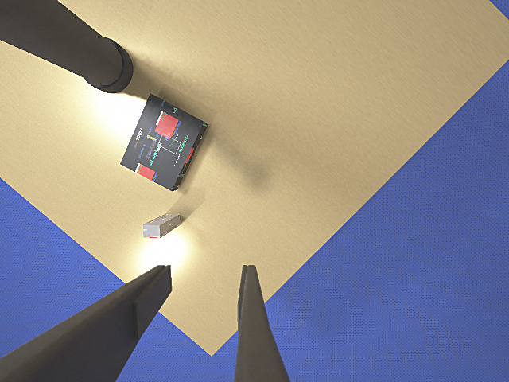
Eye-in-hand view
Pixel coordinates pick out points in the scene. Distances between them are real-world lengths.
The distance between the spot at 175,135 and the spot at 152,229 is 16.8cm.
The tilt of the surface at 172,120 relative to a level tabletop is 0°.
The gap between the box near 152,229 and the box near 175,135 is 4.9cm.
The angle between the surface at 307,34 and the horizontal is 0°.
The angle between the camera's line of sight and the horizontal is 83°.
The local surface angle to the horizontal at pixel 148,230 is 0°.
